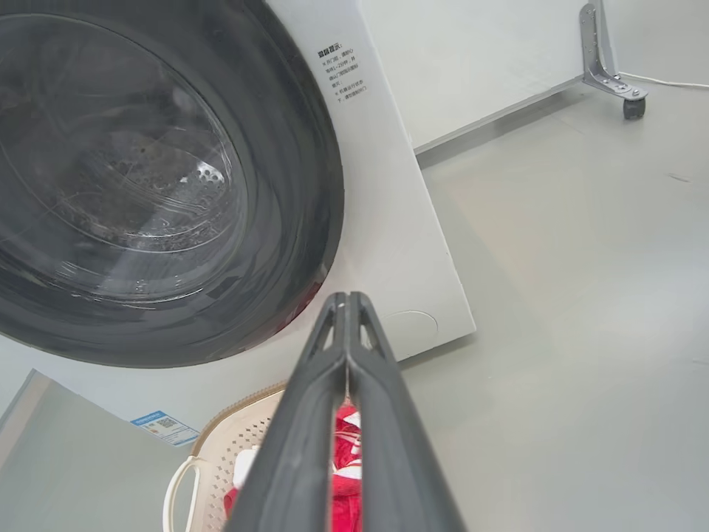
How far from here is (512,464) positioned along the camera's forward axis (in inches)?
18.05

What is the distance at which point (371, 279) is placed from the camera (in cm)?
50.0

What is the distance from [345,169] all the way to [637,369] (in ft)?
1.557

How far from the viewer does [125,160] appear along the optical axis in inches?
16.35

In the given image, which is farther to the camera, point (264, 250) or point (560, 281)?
point (560, 281)

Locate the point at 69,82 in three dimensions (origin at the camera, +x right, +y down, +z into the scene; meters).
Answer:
(-0.271, -0.174, 0.356)

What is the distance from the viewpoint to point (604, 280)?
23.91 inches

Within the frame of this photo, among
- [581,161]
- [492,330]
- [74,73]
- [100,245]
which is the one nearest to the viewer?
[74,73]

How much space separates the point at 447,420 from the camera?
54.3 centimetres

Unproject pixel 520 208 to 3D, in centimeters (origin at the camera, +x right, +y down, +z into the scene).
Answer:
(38.2, -13.2, 84.5)

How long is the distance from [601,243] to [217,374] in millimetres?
713

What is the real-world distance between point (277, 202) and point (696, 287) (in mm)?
622

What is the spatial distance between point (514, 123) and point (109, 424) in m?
1.384

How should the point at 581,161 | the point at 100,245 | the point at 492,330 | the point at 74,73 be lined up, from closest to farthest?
the point at 74,73 < the point at 100,245 < the point at 492,330 < the point at 581,161

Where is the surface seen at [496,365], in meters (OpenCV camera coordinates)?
(0.231, 0.161, 0.577)

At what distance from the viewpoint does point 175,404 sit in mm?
591

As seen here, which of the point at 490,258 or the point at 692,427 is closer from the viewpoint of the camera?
the point at 692,427

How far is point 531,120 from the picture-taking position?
112.2 centimetres

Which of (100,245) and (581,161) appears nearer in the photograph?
(100,245)

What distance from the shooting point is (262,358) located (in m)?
0.554

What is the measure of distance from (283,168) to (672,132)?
2.975 feet

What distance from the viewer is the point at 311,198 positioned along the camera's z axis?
40.0cm

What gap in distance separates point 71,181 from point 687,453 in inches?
30.22
